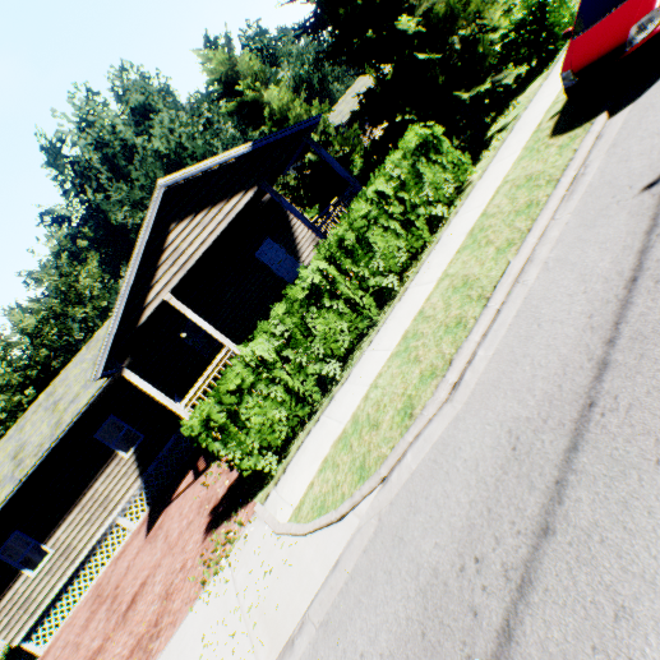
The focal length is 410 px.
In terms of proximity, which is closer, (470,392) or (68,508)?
(470,392)

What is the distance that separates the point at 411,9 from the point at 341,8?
2158 mm

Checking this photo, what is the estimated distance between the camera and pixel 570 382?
435cm

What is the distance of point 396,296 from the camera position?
32.7 feet

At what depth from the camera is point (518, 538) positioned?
3671 millimetres

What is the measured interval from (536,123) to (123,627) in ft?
51.6

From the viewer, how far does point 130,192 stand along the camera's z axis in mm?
47060

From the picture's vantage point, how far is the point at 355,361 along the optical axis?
8.99m

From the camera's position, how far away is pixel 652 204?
510 centimetres

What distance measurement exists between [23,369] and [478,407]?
57952 mm

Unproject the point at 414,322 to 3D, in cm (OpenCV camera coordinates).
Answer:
(160, -16, 796)

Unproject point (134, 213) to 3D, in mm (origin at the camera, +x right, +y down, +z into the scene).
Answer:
(-22804, -13557, 46007)

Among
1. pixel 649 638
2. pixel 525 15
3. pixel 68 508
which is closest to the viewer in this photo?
pixel 649 638

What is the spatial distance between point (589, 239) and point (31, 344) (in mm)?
56107

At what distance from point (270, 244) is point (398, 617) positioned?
1663cm

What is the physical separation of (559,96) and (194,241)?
10.5m

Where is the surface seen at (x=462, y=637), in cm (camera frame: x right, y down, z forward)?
(108, 252, 349)

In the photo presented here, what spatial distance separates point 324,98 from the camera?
6155 cm

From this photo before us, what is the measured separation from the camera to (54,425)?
15069 mm

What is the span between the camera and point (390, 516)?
5096 mm

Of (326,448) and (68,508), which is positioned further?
(68,508)

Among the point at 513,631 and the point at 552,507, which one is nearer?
the point at 513,631

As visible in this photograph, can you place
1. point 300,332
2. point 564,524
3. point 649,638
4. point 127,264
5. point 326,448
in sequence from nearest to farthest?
point 649,638 → point 564,524 → point 326,448 → point 300,332 → point 127,264
